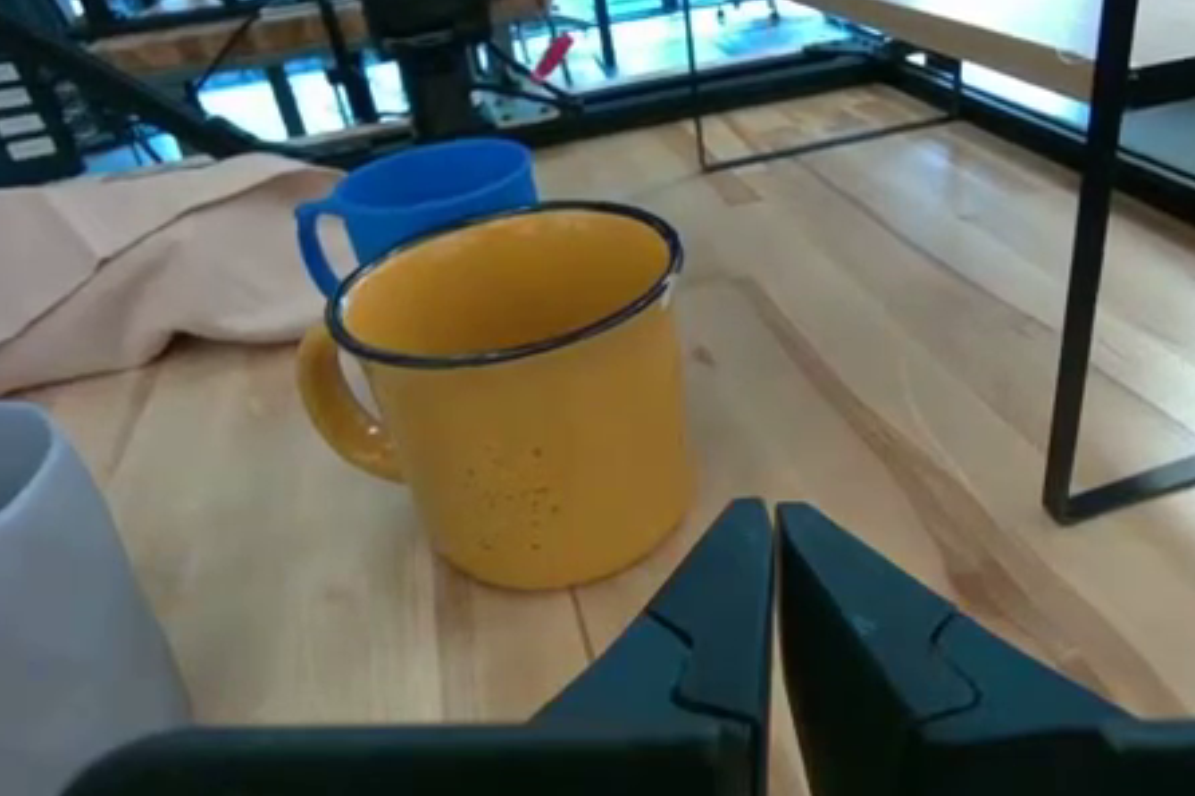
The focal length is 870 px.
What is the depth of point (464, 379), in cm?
23.8
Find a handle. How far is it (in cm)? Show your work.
Pixel: (346, 427)
Edge pixels: (300, 343), (377, 475)
Apparent size = sqrt((377 - 300)**2 + (475 - 343)**2) = 153 px
Physical size ~ 5.2 cm
Depth = focal length * physical size / apparent size = 870 * 5.2 / 153 = 29.6 cm
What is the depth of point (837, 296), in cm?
45.4
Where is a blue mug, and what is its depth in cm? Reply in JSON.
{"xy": [440, 178], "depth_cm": 39.4}
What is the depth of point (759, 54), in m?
0.817
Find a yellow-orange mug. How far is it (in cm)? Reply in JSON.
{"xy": [555, 339], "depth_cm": 23.9}
